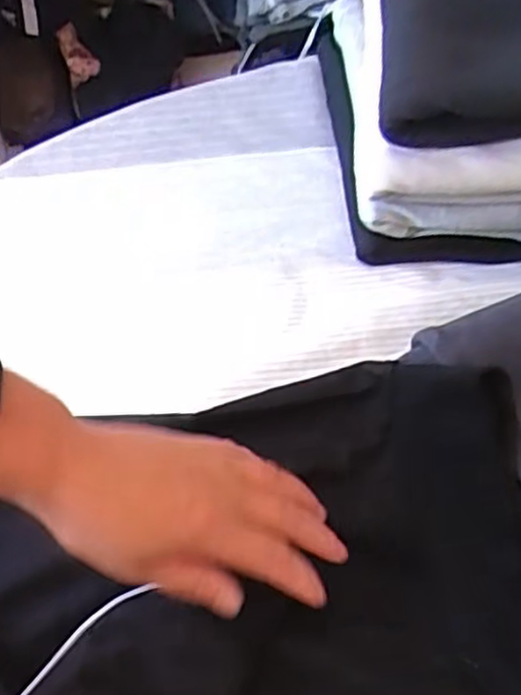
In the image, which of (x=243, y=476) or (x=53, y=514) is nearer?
(x=53, y=514)

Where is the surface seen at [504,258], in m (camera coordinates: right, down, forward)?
(0.156, -0.049, 0.510)

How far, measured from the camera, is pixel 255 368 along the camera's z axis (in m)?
0.45

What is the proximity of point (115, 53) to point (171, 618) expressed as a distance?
1.46m

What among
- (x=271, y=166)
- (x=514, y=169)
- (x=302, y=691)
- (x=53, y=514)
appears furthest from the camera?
(x=271, y=166)

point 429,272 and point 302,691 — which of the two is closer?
point 302,691

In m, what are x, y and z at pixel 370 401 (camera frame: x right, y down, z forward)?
(0.058, 0.034, 0.392)

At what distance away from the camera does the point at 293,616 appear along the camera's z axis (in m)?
0.33

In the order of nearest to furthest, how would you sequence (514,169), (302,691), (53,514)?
(53,514)
(302,691)
(514,169)

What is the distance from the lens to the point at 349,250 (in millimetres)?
505

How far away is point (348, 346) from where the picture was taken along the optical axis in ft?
1.51

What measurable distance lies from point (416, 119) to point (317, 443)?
7.61 inches

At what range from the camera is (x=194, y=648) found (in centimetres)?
31.3

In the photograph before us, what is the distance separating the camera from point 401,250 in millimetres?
502

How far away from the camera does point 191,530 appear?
11.30 inches

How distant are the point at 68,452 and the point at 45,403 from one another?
2.8 cm

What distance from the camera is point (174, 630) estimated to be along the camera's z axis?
31.8 centimetres

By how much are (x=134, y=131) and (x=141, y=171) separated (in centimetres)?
4.4

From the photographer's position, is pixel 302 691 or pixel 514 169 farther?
pixel 514 169

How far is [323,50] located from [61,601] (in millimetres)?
475

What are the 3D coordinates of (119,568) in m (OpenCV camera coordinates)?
(-0.063, 0.100, 0.288)

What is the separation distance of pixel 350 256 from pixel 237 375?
0.398ft

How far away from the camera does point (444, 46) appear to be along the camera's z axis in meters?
0.45
